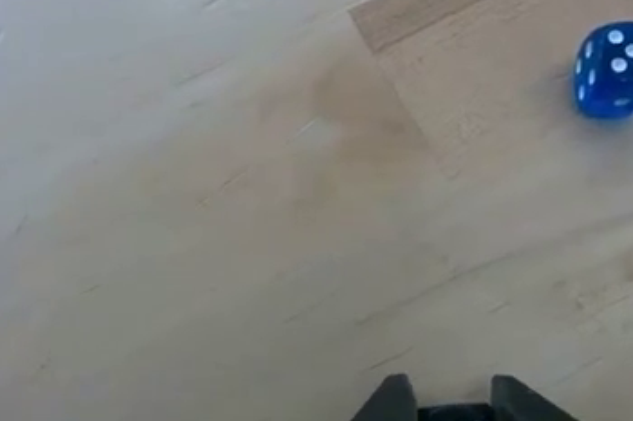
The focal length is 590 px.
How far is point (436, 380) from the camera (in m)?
0.113
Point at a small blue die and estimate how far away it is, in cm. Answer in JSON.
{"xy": [621, 58], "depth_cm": 11.0}
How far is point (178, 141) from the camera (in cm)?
11.7
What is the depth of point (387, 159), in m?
0.119
